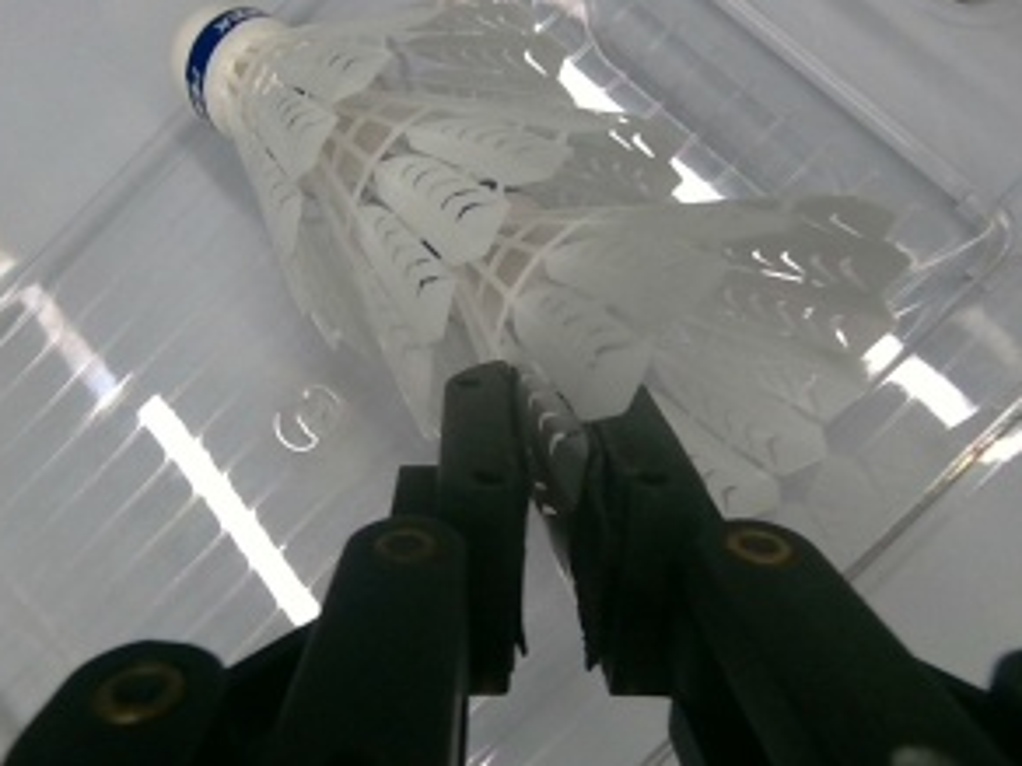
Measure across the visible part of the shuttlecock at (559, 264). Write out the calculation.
True size ≈ 13.9 cm
Edge pixels: (177, 50), (824, 414)
Apparent size = √((824 − 177)² + (414 − 50)²) = 742 px
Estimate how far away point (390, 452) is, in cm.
16.4
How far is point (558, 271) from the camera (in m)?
0.109
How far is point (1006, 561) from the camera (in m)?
0.143
